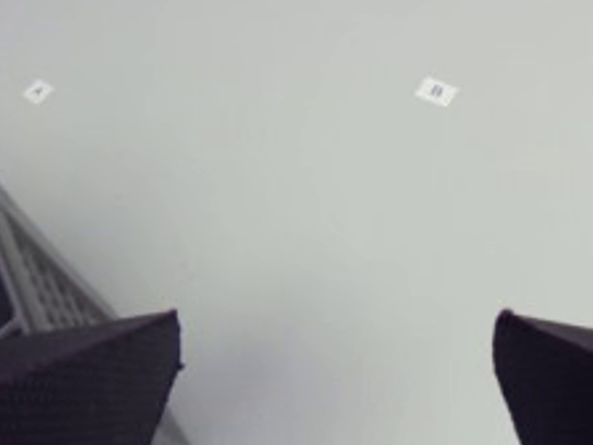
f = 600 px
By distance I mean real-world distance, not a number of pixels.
- distance the spot at 509,250 to the spot at 432,94: 0.095 m
- range to the spot at 358,316: 0.244 m
- depth at the spot at 432,94: 0.297 m
- farther object (the spot at 488,414 | the spot at 236,17): the spot at 236,17
- farther of the spot at 509,250 and the spot at 33,99: the spot at 33,99
- the spot at 541,205 range from camera: 0.257 m
- the spot at 358,316 / the spot at 488,414 distance: 0.066 m
